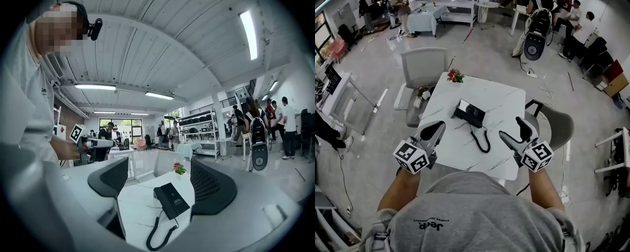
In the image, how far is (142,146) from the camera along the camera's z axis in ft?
17.331

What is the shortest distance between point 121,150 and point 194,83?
3.357 m

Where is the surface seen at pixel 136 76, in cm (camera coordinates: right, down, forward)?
(-66.3, -144.8, 204.2)

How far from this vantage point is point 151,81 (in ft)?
7.689

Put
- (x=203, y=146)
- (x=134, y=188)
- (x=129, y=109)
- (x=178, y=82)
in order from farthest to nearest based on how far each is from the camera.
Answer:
(x=129, y=109)
(x=203, y=146)
(x=178, y=82)
(x=134, y=188)

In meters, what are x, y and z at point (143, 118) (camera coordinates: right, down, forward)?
(-0.992, -0.347, 5.399)

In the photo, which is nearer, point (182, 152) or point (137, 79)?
point (137, 79)

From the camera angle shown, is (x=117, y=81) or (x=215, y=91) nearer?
(x=117, y=81)

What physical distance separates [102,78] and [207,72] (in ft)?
10.374

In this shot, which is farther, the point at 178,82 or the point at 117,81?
the point at 178,82

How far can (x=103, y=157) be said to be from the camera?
0.252m

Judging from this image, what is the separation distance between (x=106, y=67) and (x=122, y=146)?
2.139m

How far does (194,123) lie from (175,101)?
1.692m

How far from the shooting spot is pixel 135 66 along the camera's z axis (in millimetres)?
1647

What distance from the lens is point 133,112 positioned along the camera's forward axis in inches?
187.76

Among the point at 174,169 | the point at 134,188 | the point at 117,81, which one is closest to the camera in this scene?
the point at 134,188

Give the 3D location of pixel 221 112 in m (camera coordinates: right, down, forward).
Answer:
(2.636, -0.438, 2.496)

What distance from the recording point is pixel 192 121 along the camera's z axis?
3.183 m

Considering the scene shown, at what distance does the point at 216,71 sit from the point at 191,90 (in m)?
1.364

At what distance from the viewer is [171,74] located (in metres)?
2.050

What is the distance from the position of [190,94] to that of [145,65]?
102.86 inches

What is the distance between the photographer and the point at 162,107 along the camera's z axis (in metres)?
5.012

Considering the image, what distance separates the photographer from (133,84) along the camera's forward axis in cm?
238.2
